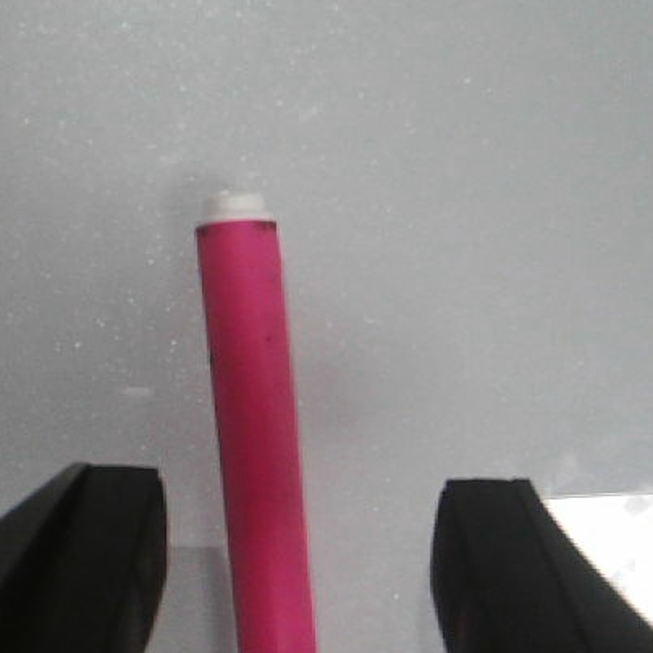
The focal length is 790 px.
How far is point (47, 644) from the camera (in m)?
0.078
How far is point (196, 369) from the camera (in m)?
0.164
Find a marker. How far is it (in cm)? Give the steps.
Pixel: (238, 244)
Edges: (220, 457), (297, 449)
Apparent size = √((297 − 220)² + (457 − 449)²) = 77 px
True size ≈ 1.5 cm
Depth = focal length × true size / apparent size = 790 × 1.5 / 77 = 15.4 cm
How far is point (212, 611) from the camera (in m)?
0.166
